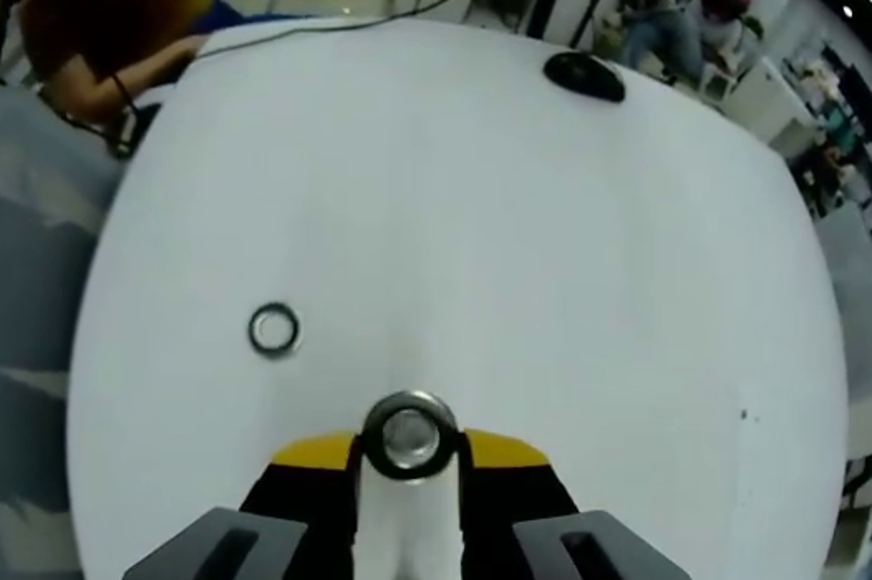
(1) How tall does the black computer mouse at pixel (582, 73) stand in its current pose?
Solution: Around 3 cm.
